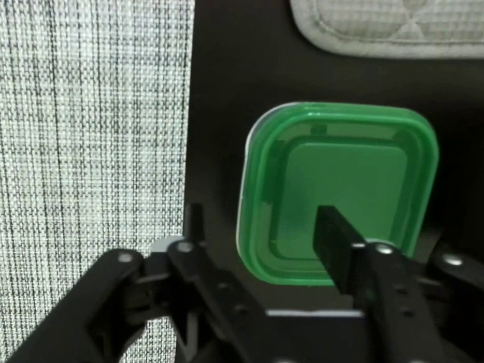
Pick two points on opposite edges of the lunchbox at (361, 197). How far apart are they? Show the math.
True span ~ 8.8 cm
Endpoints: (240, 188), (428, 203)
Span in the image = sqrt((428 - 240)**2 + (203 - 188)**2) = 189 px
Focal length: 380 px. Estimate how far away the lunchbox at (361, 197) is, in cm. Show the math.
Distance = focal length * true span / span in the image = 380 * 8.8 / 189 = 17.7 cm
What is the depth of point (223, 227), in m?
0.21
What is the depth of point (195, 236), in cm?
13.5
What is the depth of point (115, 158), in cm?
19.8
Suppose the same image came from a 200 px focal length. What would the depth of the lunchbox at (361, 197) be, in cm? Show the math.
Distance = focal length * true span / span in the image = 200 * 8.8 / 189 = 9.3 cm
